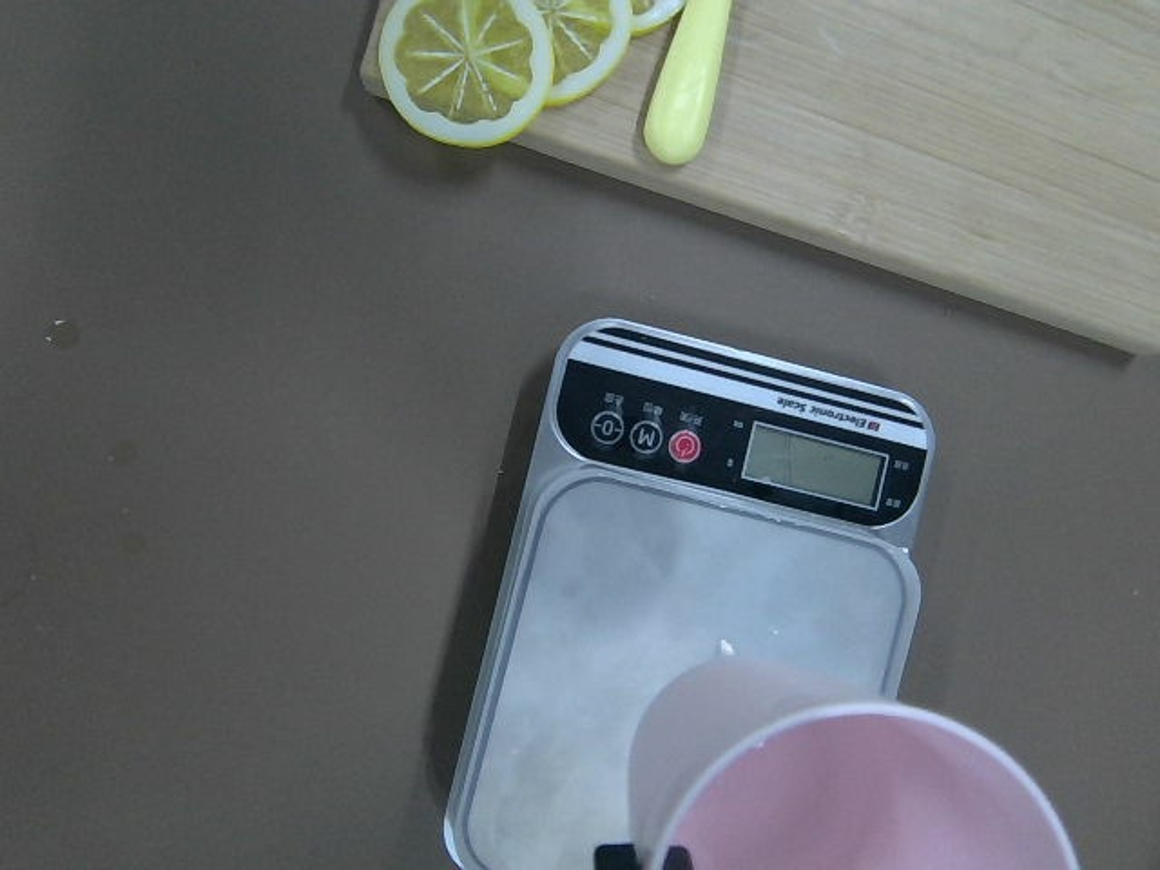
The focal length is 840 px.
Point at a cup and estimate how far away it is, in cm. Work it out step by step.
Location: (852, 798)
Edge pixels: (629, 763), (1015, 763)
Span in the image = 1015 - 629 = 386 px
Actual span ~ 9.2 cm
Depth = focal length * actual span / span in the image = 840 * 9.2 / 386 = 20.0 cm
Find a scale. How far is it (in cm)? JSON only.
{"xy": [600, 633], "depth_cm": 28.6}
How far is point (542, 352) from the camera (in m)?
0.317
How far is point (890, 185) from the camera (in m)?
0.316
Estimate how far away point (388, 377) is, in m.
0.309
